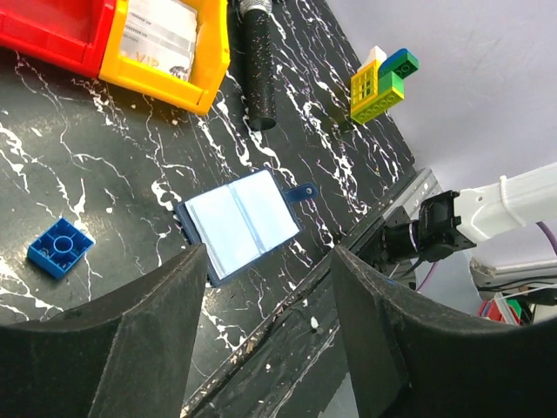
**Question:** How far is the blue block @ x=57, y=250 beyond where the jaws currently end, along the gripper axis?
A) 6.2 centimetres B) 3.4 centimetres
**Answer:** A)

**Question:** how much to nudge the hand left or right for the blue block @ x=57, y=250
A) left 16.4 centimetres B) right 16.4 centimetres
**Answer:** A)

